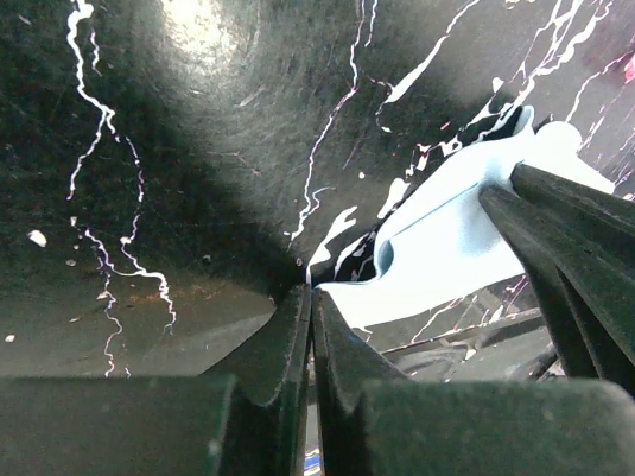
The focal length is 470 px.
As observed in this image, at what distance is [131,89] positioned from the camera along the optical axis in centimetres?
8.4

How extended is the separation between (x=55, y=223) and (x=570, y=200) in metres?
0.13

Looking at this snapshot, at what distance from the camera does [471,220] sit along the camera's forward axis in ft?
0.52

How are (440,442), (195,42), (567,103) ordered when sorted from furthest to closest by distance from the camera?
(567,103)
(195,42)
(440,442)

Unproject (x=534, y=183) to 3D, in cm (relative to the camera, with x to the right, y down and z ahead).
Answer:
(6.8, -1.7, 14.5)

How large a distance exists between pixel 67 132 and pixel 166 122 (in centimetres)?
1.8

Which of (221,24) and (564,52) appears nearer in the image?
(221,24)

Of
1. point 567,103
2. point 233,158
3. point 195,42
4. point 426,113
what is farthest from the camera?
point 567,103

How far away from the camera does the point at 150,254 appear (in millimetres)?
110

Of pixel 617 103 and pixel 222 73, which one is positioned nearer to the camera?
pixel 222 73

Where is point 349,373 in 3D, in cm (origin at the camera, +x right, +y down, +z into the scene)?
(0.5, 2.3, 7.9)

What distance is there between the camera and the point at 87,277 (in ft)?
0.35

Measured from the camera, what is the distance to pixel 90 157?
88 millimetres

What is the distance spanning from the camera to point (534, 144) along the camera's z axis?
15.3 centimetres

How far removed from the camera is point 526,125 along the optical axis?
0.476ft

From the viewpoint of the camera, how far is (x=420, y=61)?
0.366 feet

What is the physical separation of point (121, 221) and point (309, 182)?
0.05 meters

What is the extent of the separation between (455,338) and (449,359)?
0.090ft

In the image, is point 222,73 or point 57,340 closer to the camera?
point 222,73

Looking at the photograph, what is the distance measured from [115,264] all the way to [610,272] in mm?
119

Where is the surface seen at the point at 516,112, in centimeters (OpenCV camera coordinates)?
(6.2, -3.9, 14.3)

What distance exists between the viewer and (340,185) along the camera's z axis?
0.13 meters

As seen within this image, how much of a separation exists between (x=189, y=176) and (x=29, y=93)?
0.03 metres
